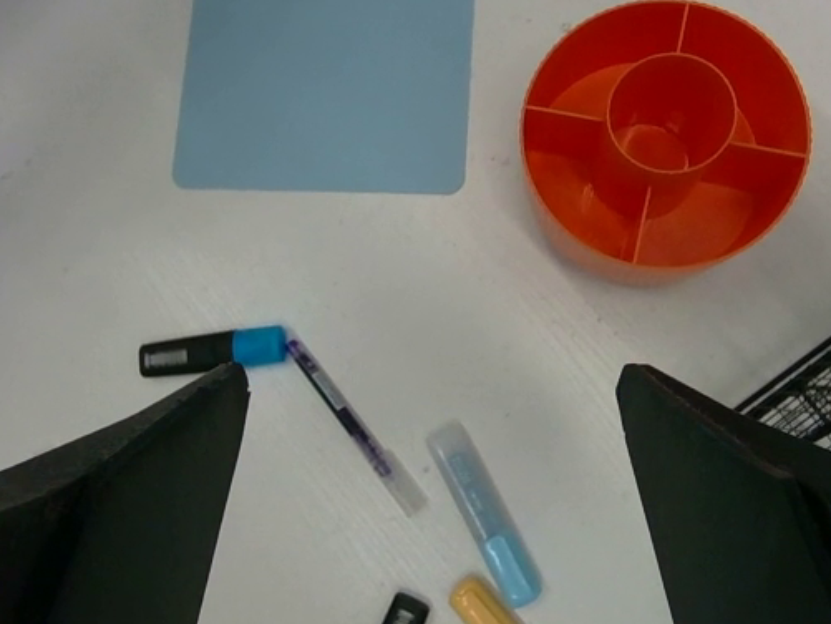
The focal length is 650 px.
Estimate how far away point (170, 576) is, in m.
0.11
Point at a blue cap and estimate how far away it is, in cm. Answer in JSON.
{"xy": [256, 346], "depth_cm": 43.7}
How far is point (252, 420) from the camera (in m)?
0.45
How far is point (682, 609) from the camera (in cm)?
11.3
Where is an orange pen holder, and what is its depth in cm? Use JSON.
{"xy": [665, 135], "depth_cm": 40.3}
